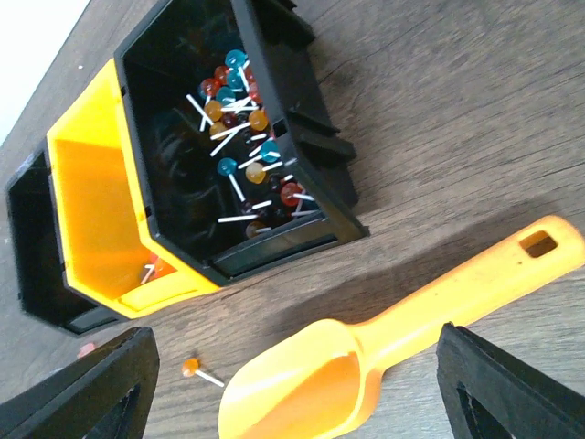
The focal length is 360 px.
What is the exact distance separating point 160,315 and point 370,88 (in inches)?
11.20

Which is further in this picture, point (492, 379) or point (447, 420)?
point (447, 420)

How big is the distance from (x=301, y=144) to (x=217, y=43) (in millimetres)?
140

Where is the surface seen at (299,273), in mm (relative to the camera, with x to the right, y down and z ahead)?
(6, 39, 256)

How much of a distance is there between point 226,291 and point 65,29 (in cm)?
46.8

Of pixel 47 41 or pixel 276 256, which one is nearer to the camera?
pixel 276 256

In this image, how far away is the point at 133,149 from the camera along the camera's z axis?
237mm

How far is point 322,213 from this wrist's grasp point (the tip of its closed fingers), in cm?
10.4

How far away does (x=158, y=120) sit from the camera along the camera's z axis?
0.254 m

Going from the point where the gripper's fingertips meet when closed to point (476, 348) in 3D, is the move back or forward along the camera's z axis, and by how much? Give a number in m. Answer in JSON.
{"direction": "back", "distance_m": 0.017}

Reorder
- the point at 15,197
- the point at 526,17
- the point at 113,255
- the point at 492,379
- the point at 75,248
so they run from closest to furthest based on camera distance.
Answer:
the point at 492,379 → the point at 526,17 → the point at 75,248 → the point at 113,255 → the point at 15,197

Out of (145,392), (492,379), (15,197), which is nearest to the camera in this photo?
(492,379)

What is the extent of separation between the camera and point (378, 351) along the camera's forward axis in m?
0.179

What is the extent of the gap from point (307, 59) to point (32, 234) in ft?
1.140

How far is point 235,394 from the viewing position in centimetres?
23.2

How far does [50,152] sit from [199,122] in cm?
14.4

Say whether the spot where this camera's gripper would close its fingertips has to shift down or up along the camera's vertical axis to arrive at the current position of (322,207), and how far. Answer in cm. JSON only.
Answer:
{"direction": "up", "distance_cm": 4.1}

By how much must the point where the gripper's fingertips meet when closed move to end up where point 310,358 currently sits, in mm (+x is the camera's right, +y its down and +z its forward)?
(10, 47, 113)

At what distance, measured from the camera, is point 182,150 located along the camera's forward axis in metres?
0.265

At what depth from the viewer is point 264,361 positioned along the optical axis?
0.224 m

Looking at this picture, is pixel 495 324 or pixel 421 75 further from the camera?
pixel 421 75

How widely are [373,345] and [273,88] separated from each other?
0.136 metres

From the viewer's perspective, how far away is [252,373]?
227 millimetres

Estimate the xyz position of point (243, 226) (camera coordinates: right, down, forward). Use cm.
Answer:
(-3.6, 0.5, 27.1)

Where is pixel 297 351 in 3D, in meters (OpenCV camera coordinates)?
(0.004, 0.079, 0.213)

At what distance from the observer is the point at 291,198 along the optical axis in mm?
244

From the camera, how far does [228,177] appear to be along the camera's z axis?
0.927 ft
